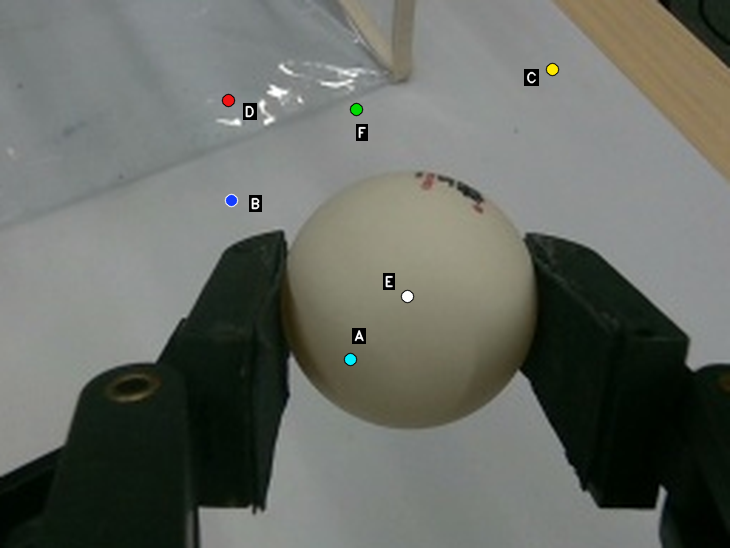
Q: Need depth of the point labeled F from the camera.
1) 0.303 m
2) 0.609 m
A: 1
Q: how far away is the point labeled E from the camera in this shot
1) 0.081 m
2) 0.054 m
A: 1
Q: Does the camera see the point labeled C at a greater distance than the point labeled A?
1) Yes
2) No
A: 1
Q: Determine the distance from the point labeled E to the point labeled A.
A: 0.012 m
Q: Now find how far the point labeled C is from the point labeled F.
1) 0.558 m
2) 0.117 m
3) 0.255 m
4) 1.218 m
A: 2
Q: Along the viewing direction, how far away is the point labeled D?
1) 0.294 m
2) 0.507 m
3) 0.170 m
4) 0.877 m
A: 1
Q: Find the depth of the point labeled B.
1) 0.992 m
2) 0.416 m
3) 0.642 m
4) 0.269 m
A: 4
